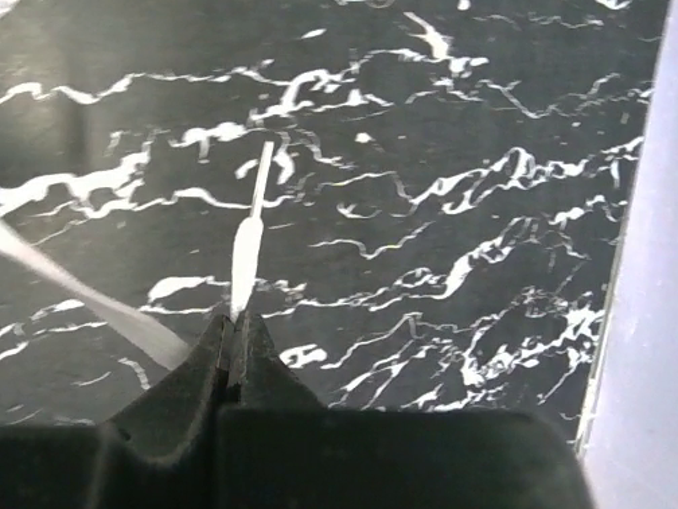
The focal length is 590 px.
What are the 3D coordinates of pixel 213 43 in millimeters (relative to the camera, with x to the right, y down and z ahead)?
(-53, -89, 242)

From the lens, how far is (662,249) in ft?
1.62

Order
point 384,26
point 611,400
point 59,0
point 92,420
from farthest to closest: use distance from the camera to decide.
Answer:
point 611,400
point 384,26
point 92,420
point 59,0

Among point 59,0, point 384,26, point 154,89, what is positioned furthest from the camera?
point 384,26

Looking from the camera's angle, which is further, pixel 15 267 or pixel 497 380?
pixel 497 380

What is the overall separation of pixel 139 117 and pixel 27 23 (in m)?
0.05

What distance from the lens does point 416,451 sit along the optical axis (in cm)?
3.3

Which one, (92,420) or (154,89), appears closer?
(154,89)

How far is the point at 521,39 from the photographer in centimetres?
35.0

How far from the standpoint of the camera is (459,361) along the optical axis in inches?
16.10

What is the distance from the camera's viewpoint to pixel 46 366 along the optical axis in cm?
24.0

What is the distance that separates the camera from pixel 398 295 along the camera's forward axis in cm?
35.5

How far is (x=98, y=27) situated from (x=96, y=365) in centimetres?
14.5

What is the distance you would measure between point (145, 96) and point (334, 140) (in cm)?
9.9

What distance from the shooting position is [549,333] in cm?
46.2

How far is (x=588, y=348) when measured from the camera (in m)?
0.51

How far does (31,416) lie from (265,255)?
0.429 feet

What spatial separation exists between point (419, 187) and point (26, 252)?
20.9cm

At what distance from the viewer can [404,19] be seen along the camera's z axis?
296 mm

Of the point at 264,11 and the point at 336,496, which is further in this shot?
the point at 264,11

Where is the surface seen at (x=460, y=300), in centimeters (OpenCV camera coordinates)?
(7.7, 3.0, 39.0)

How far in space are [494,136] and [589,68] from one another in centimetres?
9.0

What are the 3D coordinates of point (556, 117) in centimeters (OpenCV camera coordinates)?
(13.7, -8.7, 39.0)
